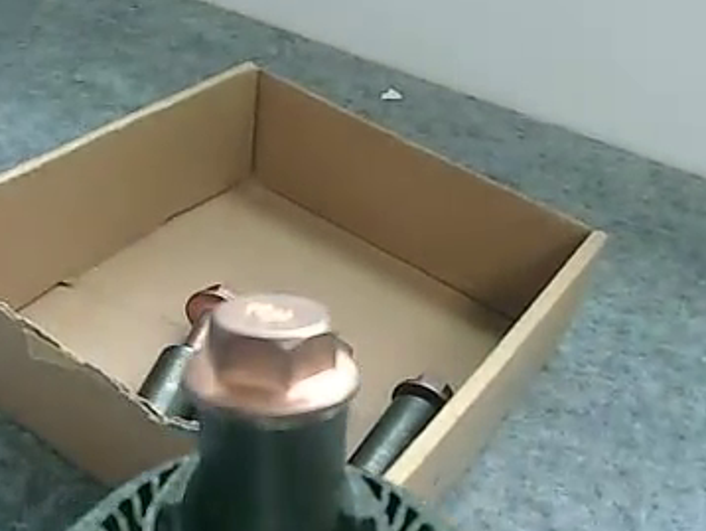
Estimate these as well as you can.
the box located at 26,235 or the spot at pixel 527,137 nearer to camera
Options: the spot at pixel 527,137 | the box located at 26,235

the box located at 26,235

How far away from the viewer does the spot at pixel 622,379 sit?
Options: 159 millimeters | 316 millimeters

316 millimeters

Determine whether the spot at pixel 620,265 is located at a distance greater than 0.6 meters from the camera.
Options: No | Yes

No

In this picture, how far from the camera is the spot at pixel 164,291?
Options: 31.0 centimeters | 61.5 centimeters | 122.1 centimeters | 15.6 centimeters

31.0 centimeters

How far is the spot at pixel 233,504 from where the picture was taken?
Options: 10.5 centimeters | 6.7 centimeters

10.5 centimeters

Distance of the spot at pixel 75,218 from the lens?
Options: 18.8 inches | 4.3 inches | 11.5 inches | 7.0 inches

11.5 inches

